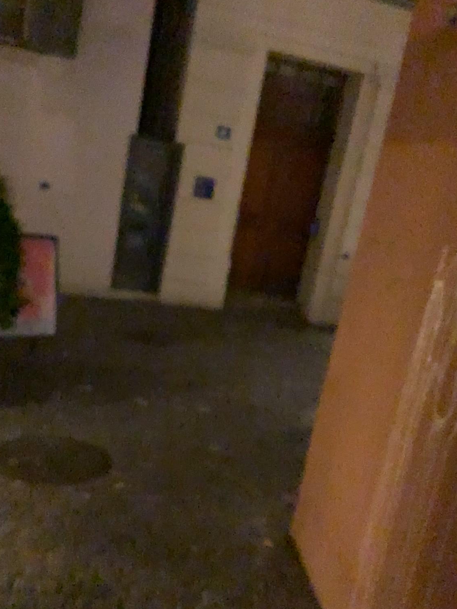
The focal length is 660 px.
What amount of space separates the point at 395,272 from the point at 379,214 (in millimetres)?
375

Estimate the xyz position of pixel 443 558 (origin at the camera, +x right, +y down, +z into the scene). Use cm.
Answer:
(64, 76, 197)

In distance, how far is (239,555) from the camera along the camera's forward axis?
323cm

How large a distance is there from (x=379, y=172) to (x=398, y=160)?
0.18 meters

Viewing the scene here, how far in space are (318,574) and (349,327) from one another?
1.13m

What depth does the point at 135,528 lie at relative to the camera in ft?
10.9

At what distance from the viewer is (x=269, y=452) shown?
468cm

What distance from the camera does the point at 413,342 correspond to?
2411 millimetres

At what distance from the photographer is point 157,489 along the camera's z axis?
3.80m

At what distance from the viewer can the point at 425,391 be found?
226 centimetres

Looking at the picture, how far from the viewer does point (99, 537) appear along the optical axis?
317 centimetres

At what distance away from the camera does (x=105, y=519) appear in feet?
11.0

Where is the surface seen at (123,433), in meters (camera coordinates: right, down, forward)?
(-0.73, 0.90, 4.53)

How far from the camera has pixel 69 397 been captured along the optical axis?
16.2ft

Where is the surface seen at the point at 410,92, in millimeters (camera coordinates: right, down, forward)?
(768, -894, 2825)
